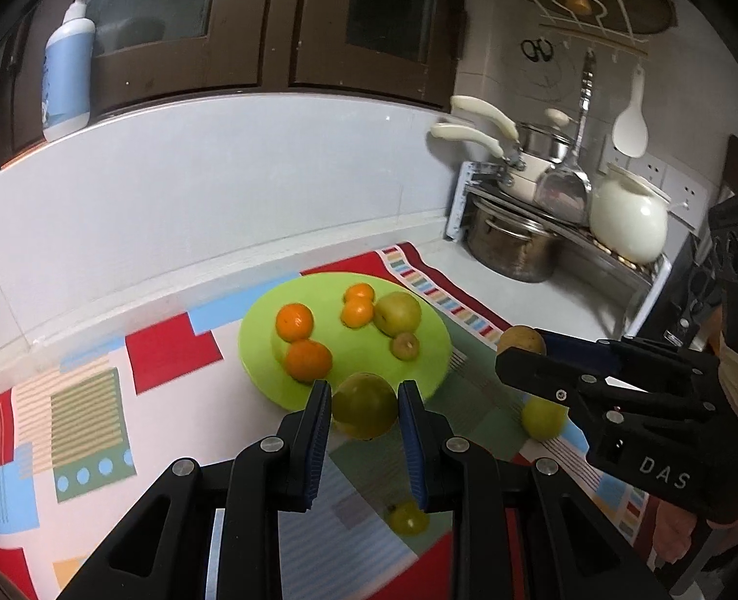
Question: Measured from the camera, is pixel (206,206) farther than pixel (556,222)? (Y/N)
Answer: N.

Question: what depth is pixel (159,304) at
Roughly is fine.
Answer: Approximately 28 centimeters.

Question: From this vantage point, how far off is pixel (190,95)? Roughly is fine.
Answer: Approximately 24 centimeters.

